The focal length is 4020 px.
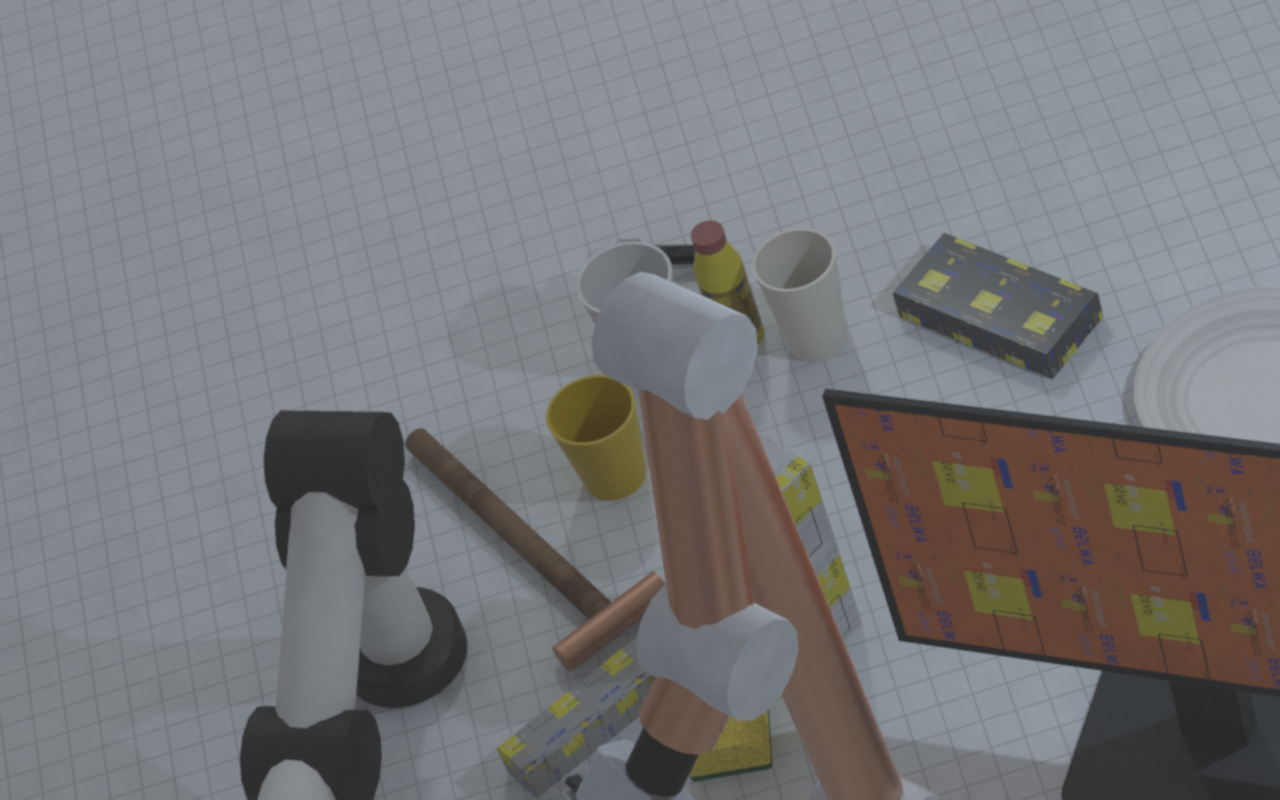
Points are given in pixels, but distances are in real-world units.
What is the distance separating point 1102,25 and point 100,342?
1.001 metres

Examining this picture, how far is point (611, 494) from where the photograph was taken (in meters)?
3.549

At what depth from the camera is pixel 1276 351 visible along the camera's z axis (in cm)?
348.3

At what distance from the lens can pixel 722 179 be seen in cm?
378.8

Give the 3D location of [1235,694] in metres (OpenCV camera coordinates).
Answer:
(0.469, 0.232, 3.165)

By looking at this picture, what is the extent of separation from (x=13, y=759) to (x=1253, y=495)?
1.186 meters

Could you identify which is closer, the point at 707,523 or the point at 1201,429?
the point at 707,523

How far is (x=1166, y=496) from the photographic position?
2.977 metres

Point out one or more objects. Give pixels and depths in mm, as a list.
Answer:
- cup (599, 435): 3576 mm

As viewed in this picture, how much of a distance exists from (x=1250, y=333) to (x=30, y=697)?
112.4 centimetres

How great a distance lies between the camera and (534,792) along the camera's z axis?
3355 mm

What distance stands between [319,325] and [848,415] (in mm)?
886

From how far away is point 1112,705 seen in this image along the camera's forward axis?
10.735ft

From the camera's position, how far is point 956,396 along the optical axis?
11.621 feet

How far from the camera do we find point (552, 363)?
368.5 cm

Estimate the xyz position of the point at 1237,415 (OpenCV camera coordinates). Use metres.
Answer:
(0.513, 0.013, 3.447)

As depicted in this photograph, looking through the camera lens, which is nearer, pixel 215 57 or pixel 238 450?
pixel 238 450

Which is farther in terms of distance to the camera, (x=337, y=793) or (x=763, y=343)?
(x=763, y=343)
